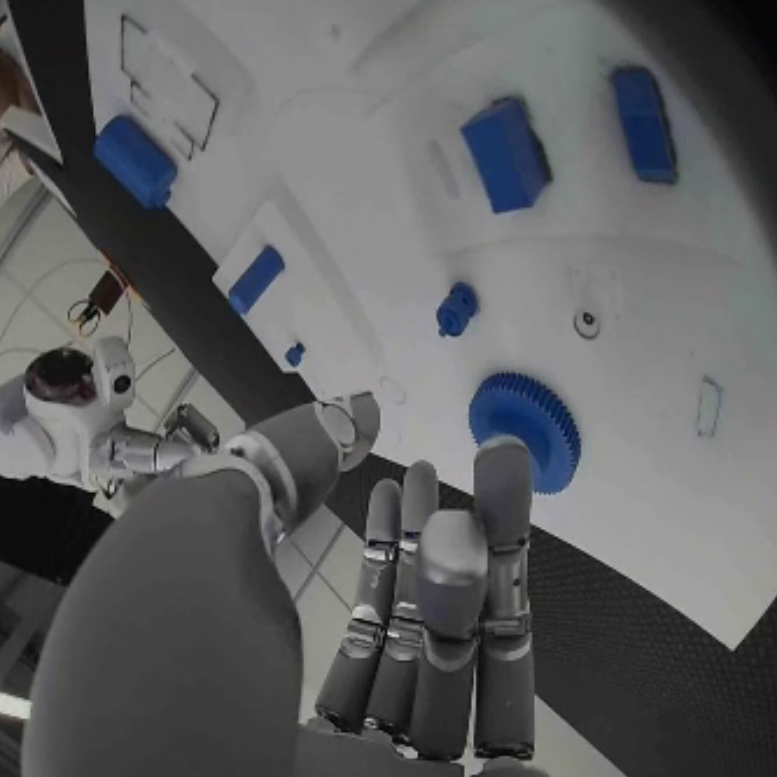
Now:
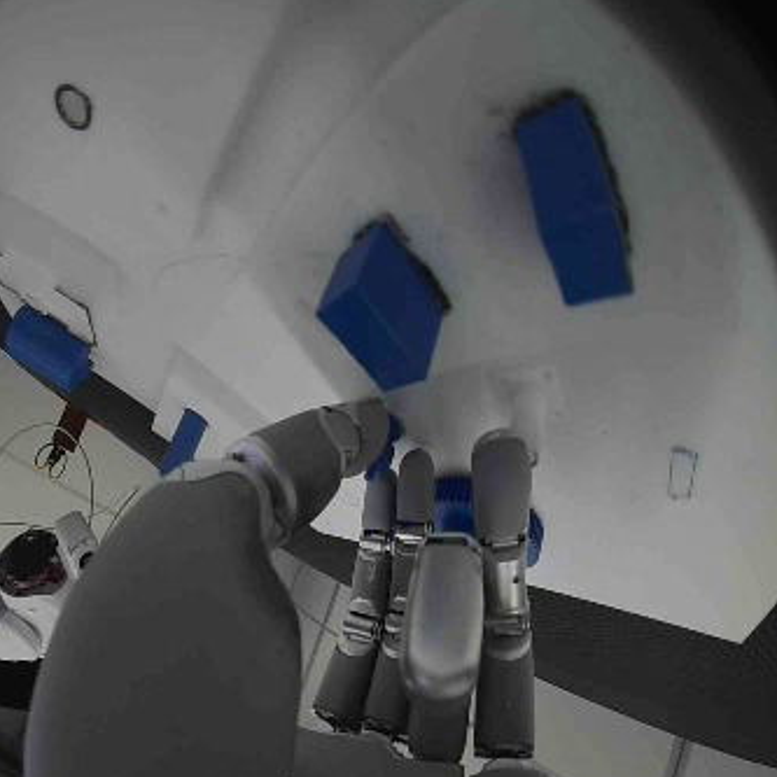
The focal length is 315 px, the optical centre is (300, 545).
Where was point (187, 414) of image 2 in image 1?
[265, 253]
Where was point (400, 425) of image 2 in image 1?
[477, 299]
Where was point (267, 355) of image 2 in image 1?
[373, 197]
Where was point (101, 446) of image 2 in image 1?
[133, 322]
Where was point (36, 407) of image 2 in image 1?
[75, 265]
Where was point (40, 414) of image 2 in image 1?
[79, 273]
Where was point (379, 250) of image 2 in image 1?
[510, 112]
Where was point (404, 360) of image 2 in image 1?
[517, 186]
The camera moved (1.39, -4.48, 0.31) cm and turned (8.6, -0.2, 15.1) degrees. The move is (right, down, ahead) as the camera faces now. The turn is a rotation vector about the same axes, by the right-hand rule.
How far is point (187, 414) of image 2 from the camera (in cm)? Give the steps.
Same point in image 1: (265, 253)
Lens distortion: too large to triangulate
Depth: about 17.6 cm
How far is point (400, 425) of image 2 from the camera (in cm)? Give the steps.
Same point in image 1: (477, 299)
Lens distortion: too large to triangulate
Depth: about 11.4 cm
